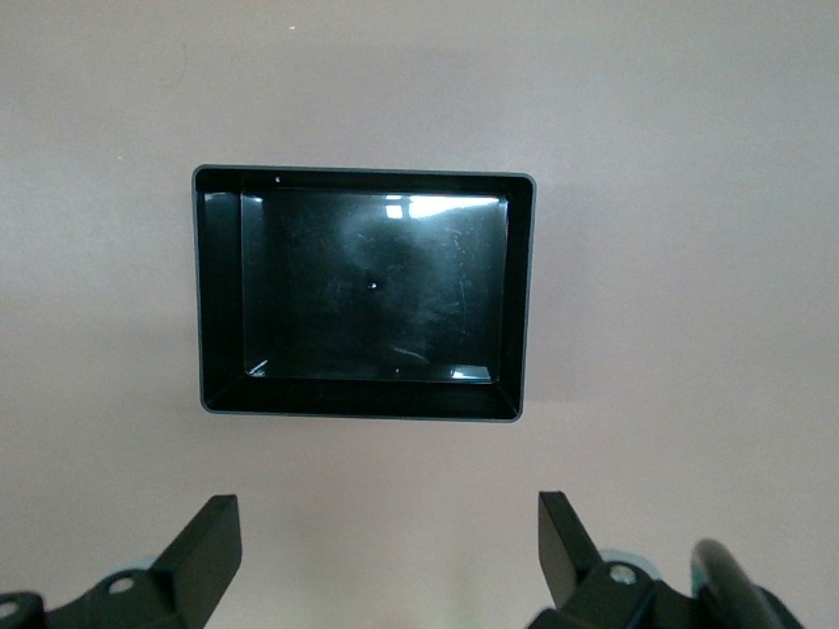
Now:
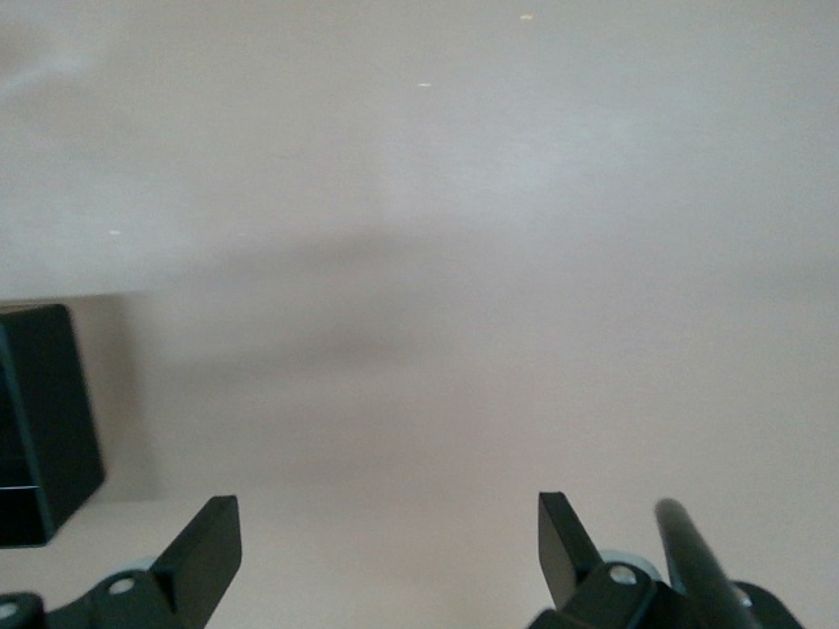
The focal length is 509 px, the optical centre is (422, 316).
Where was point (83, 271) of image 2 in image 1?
out of view
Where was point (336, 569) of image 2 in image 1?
[198, 500]
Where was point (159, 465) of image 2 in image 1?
[25, 386]
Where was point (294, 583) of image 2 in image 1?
[156, 514]
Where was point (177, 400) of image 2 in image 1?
[48, 319]
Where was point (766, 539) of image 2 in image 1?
[611, 480]
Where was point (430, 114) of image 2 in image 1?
[297, 54]
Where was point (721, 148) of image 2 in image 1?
[560, 100]
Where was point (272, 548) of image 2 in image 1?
[135, 476]
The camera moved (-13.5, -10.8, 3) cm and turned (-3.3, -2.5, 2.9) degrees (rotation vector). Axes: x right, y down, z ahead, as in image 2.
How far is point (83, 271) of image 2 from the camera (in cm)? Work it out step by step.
Match in image 1: out of view, so can't triangulate
Depth ≈ 56.2 cm
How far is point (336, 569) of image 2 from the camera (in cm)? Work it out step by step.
Match in image 1: (198, 500)
Lens distortion: small
Without the rotation = (198, 500) rotated by (3.3, 2.5, -2.9) degrees = (236, 475)
Parallax in x = 236 - 336 = -100 px
Pixels from centre = 236 - 422 = -186 px
Depth = (focal length · move right - pixels from centre · move ahead) / parallax = (509 · (-13.5) - (-186) · 3) / (-100) = (-6871.5 - (-558)) / (-100) = -6313.5 / (-100) = 63.1 cm
